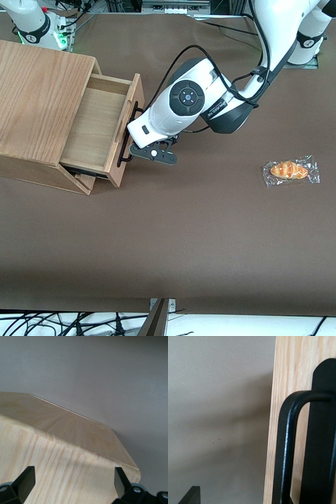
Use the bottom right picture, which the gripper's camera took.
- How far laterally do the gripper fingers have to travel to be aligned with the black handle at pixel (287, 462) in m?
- 0.035 m right.
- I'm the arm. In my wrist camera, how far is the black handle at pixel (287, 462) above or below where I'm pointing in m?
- 0.042 m up.
